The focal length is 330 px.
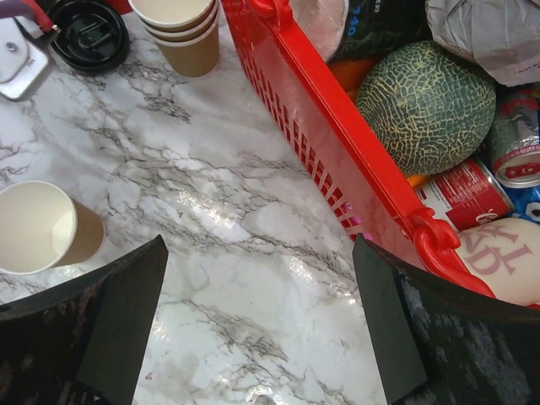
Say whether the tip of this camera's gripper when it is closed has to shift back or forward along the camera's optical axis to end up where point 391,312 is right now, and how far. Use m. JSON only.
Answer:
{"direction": "back", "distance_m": 0.044}

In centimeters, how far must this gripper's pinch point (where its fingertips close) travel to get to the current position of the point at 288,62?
11.2

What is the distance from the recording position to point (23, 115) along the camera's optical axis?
1.374 feet

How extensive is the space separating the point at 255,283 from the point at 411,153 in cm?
22.0

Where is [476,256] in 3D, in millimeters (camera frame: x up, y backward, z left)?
(-44, -272, -169)

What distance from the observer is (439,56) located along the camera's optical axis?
0.865ft

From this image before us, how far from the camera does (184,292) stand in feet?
1.256

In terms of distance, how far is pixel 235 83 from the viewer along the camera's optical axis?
1.427 feet

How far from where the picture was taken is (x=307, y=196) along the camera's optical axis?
0.408 m

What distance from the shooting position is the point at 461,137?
0.268 m

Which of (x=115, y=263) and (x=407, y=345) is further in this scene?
(x=115, y=263)

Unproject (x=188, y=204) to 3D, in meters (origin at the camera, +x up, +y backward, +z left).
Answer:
(0.000, -0.402, 0.102)

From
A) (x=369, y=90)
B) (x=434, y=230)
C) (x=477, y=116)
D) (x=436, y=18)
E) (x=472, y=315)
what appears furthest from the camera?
(x=369, y=90)

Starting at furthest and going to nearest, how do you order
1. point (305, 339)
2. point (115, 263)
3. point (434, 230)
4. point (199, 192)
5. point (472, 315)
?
point (199, 192) > point (305, 339) > point (434, 230) > point (115, 263) > point (472, 315)

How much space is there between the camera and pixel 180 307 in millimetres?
379

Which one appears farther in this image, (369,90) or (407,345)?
(369,90)

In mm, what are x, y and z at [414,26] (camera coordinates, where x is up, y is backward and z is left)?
(154, -285, -124)

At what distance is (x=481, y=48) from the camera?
0.733ft

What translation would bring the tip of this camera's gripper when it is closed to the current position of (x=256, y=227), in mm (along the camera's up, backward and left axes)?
(-8, -250, 12)

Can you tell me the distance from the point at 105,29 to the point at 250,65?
0.213 m

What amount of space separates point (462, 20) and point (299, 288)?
294 millimetres

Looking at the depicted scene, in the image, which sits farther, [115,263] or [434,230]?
[434,230]

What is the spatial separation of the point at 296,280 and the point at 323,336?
0.228 ft

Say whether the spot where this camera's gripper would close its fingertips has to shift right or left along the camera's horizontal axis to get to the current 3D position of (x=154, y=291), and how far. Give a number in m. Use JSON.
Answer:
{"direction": "left", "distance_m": 0.043}

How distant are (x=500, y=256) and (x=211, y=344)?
29.9cm

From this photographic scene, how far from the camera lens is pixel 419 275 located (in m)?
0.100

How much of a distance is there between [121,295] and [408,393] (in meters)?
0.092
